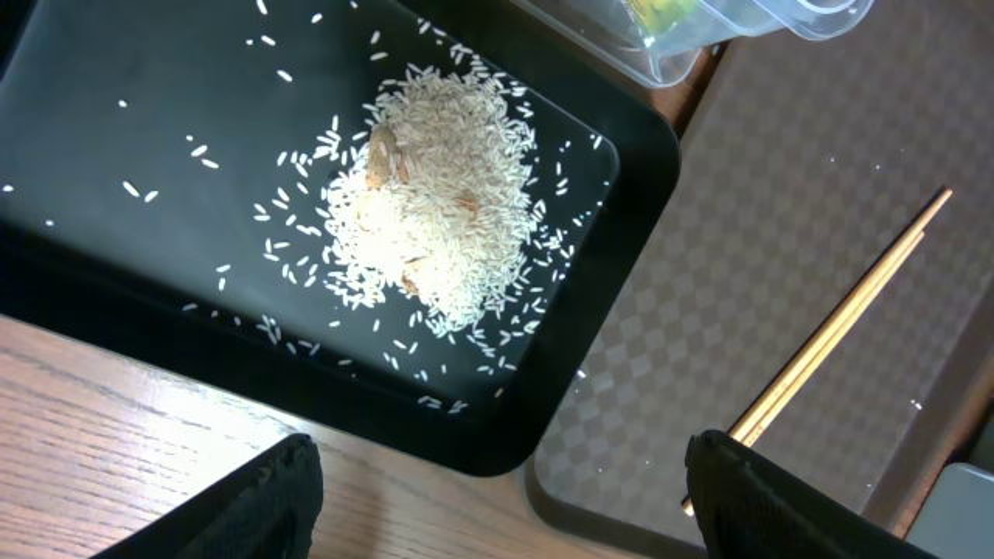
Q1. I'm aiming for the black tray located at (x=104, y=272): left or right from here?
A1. It's left for the black tray located at (x=104, y=272).

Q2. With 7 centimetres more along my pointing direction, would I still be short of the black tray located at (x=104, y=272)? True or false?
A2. true

